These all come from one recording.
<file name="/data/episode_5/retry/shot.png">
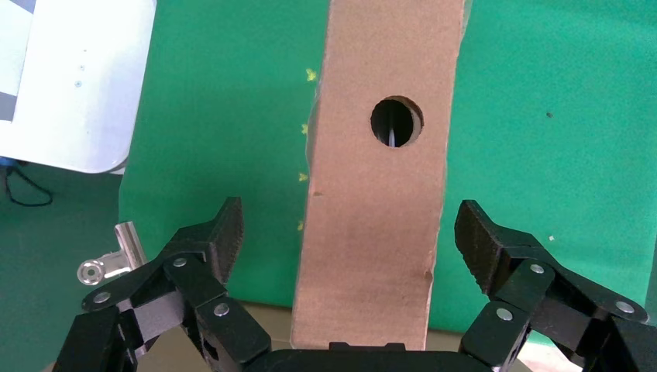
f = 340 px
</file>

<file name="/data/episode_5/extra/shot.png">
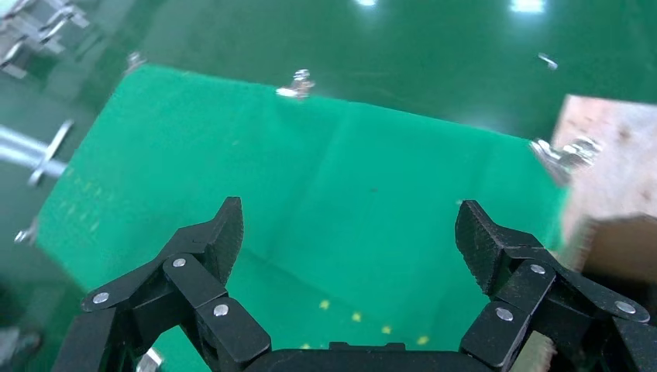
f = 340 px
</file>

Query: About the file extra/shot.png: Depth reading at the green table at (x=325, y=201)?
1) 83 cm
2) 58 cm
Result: 2) 58 cm
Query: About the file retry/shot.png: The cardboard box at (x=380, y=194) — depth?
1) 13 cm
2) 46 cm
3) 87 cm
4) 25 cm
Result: 1) 13 cm
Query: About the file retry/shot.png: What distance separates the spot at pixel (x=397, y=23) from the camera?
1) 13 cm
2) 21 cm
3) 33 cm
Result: 1) 13 cm
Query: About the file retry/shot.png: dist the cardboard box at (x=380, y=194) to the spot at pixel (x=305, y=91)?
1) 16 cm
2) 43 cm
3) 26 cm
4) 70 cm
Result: 3) 26 cm
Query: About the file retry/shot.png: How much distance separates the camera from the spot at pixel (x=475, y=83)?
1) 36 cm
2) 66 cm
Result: 1) 36 cm
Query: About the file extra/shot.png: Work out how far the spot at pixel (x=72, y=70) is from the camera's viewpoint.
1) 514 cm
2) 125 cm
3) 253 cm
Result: 3) 253 cm
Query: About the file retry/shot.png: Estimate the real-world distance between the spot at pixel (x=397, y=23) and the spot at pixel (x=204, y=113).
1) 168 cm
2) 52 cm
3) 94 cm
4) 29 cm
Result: 4) 29 cm
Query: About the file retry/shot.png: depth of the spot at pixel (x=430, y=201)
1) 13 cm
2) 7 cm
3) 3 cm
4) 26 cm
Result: 1) 13 cm
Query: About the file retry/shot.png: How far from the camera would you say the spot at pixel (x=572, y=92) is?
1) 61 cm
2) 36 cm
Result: 2) 36 cm
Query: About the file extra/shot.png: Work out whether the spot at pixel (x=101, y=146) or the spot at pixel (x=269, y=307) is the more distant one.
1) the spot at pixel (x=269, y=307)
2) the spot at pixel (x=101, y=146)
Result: 2) the spot at pixel (x=101, y=146)
